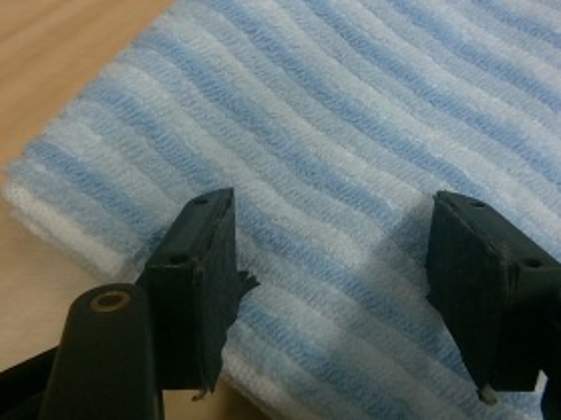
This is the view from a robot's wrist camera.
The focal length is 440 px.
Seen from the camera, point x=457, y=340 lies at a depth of 8.5 cm.
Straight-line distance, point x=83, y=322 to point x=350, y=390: 5.4 cm.
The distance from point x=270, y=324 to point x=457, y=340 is 3.8 cm.
